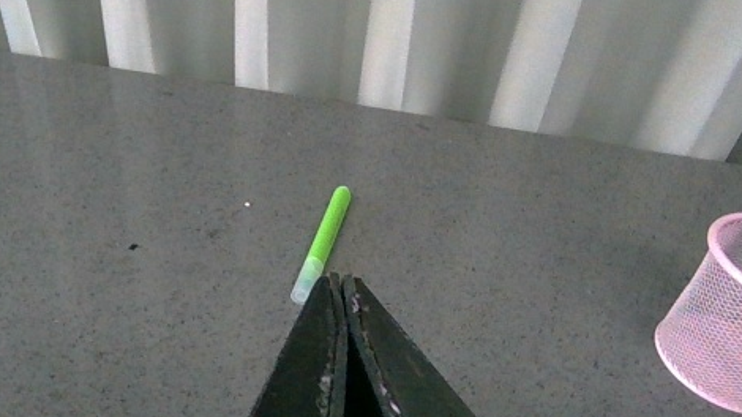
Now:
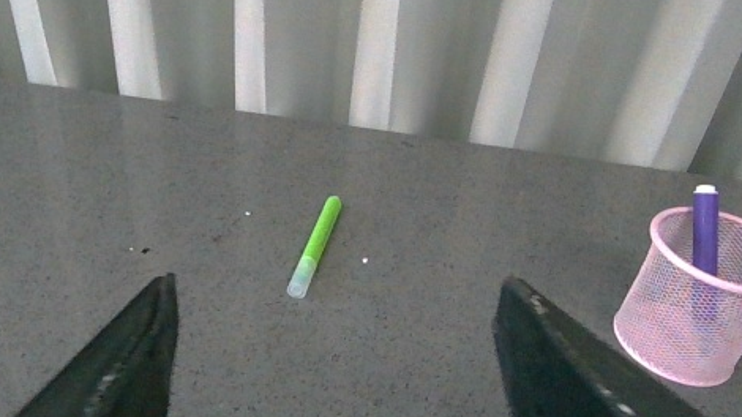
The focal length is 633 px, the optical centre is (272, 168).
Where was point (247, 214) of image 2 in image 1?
[246, 204]
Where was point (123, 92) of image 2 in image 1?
[113, 64]
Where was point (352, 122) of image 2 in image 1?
[362, 101]
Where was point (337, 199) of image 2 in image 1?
[345, 190]
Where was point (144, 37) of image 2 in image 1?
[136, 4]
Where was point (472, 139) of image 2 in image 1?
[493, 122]
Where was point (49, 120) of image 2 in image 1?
[32, 95]
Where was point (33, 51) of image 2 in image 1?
[15, 18]
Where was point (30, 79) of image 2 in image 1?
[13, 49]
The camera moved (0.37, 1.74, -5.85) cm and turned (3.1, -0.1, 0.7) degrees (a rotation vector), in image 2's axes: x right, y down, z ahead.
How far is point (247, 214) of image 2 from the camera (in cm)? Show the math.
Same point in image 1: (246, 204)
Lens distortion: small
Corrected for the turn = (246, 204) rotated by (-3.1, 0.1, -0.7) degrees = (248, 239)
Parallax in y = 239 − 214 = 25 px
Pixels from centre = 239 − 168 = 71 px
Depth = (focal length × move down − pixels from centre × move ahead) ÷ parallax = (633 × 1.74 − 71 × (-5.85)) ÷ 25 = (1101.42 − (-415.35)) ÷ 25 = 1516.77 ÷ 25 = 60.7 cm
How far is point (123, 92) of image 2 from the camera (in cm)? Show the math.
Same point in image 1: (113, 64)
Lens distortion: small
Corrected for the turn = (113, 64) rotated by (-3.1, 0.1, -0.7) degrees = (114, 101)
Parallax in x = 114 − 123 = -9 px, too small to triangulate
Estimated depth ≈ 81.1 cm
